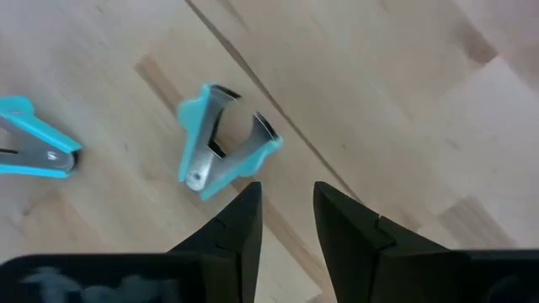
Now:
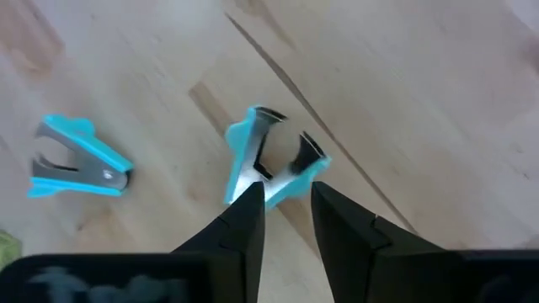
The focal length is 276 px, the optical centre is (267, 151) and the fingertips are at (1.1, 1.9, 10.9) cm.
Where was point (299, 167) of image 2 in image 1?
[252, 147]
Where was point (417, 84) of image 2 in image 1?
[362, 64]
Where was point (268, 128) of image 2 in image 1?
[222, 107]
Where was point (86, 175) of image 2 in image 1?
[27, 157]
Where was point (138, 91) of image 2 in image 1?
[81, 66]
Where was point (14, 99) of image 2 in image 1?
out of view
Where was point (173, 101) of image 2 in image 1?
[119, 76]
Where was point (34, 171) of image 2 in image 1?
out of view
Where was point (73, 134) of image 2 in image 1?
[11, 114]
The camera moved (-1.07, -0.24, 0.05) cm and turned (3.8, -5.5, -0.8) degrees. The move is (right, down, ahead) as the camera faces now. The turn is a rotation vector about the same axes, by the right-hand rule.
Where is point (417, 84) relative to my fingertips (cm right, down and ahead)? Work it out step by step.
In image 1: (362, 64)
Lens distortion: small
Corrected for the turn = (362, 64) rotated by (-3.8, 5.5, 0.8) degrees = (392, 82)
Parallax in x = 392 - 417 = -25 px
Pixels from centre = 392 - 267 = 125 px
Depth = (focal length · move right - pixels from centre · move ahead) / parallax = (276 · (-1.07) - 125 · 0.05) / (-25) = (-295.32 - 6.25) / (-25) = -301.57 / (-25) = 12.1 cm
Right of the camera = (x - centre x) · depth / focal length = (417 - 267) · 12.1 / 276 = 6.6 cm
Down from the camera = (y - centre y) · depth / focal length = (84 - 151) · 12.1 / 276 = -2.9 cm
From the fingertips = (right, down, depth) - fingertips = (6.6, -2.9, 12.1) - (1.1, 1.9, 10.9) = (5.5, -4.8, 1.2) cm
Is that point where the fingertips would close? no
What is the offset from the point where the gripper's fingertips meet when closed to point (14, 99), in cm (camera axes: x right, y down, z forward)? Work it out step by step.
In image 1: out of view, so can't triangulate
Depth by eye ≈ 18.5 cm
Right of the camera ≈ -17.2 cm
Down from the camera ≈ -3.5 cm
From the fingertips = (right, down, depth) - fingertips = (-17.2, -3.5, 18.5) - (1.1, 1.9, 10.9) = (-18.3, -5.4, 7.6) cm
Is that point where the fingertips would close? no
